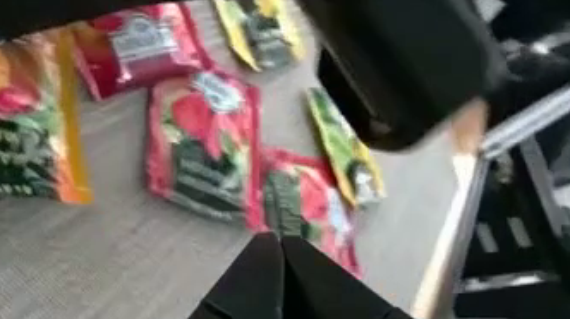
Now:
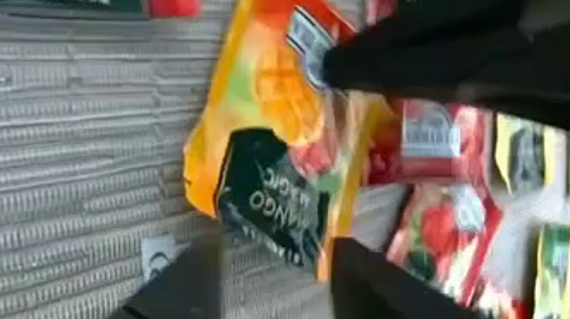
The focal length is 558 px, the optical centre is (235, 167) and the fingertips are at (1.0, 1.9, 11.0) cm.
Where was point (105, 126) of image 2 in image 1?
out of view
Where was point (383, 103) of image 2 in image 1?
[80, 25]
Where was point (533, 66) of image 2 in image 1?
out of view
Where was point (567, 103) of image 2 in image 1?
out of view
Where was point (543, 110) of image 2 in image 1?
out of view
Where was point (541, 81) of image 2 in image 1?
out of view
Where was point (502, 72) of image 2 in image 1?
out of view
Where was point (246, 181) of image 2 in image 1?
out of view
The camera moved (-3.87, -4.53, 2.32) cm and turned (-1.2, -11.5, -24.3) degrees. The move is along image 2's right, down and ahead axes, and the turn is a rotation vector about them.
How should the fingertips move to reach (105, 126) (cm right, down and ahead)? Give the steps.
In image 1: out of view, so can't triangulate
Estimated depth ≈ 12.3 cm
Right of the camera = (x - centre x) × depth / focal length = (105 - 235) × 12.3 / 558 = -2.9 cm
Down from the camera = (y - centre y) × depth / focal length = (126 - 167) × 12.3 / 558 = -0.9 cm
Offset = (right, down, depth) - fingertips = (-2.9, -0.9, 12.3) - (1.0, 1.9, 11.0) = (-3.9, -2.8, 1.3) cm
Would the fingertips close on that exact spot? no
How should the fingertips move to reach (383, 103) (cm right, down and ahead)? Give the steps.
In image 1: (80, 25)
Lens distortion: small
Corrected for the turn = (80, 25) rotated by (1.2, 11.5, 24.3) degrees = (264, -11)
Shift in x = 264 - 383 = -119 px
Pixels from centre = 264 - 235 = 29 px
Depth = (focal length × move right - pixels from centre × move ahead) / shift = (558 × (-3.87) - 29 × 2.32) / (-119) = (-2159.46 - 67.28) / (-119) = -2226.74 / (-119) = 18.7 cm
Right of the camera = (x - centre x) × depth / focal length = (383 - 235) × 18.7 / 558 = 5.0 cm
Down from the camera = (y - centre y) × depth / focal length = (103 - 167) × 18.7 / 558 = -2.1 cm
Offset = (right, down, depth) - fingertips = (5.0, -2.1, 18.7) - (1.0, 1.9, 11.0) = (4.0, -4.0, 7.7) cm
Would the fingertips close on that exact spot? no
